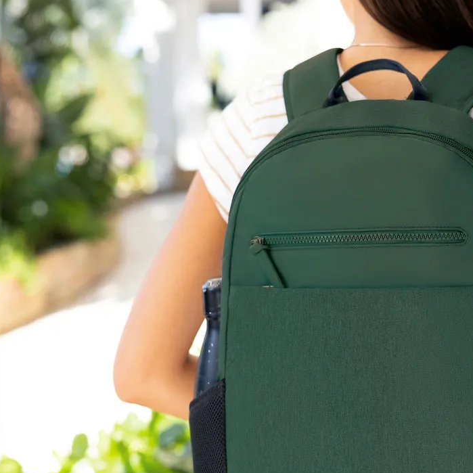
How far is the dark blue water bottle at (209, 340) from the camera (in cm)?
93.1
